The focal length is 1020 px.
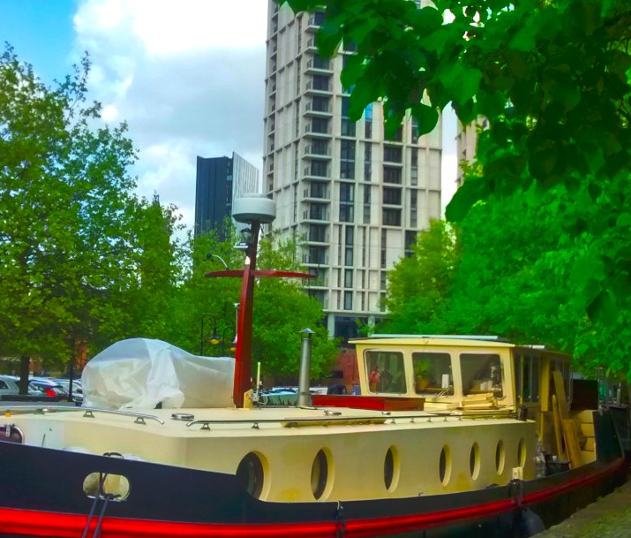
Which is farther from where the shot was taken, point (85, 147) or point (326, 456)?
point (85, 147)

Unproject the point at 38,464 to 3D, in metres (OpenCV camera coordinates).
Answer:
(-1.79, 1.26, 6.55)

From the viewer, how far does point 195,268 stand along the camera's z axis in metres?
47.7

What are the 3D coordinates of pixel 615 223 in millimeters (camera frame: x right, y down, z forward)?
(2647, -406, 9217)

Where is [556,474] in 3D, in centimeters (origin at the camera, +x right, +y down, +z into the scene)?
(345, 295, 1493)

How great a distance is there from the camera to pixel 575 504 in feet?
53.6

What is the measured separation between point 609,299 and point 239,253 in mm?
46321

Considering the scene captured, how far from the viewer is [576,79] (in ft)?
16.2

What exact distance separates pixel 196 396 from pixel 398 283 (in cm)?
4841

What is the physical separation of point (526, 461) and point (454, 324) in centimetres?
2254

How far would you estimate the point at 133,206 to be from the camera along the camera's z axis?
32337 mm

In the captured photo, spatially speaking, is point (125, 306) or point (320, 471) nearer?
point (320, 471)

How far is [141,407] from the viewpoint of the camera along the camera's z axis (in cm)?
978

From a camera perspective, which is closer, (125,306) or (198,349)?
(125,306)

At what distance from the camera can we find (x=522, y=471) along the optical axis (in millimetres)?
13685

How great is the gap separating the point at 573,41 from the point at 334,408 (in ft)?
23.7

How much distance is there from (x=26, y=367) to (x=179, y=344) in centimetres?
1412

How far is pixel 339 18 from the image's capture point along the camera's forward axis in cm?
484

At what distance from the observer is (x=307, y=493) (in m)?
8.99

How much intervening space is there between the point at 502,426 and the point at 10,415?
21.0 ft

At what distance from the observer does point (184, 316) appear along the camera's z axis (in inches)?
1827

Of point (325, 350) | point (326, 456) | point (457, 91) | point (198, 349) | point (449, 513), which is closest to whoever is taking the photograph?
point (457, 91)

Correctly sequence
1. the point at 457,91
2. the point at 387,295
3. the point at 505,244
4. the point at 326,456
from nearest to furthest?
1. the point at 457,91
2. the point at 326,456
3. the point at 505,244
4. the point at 387,295
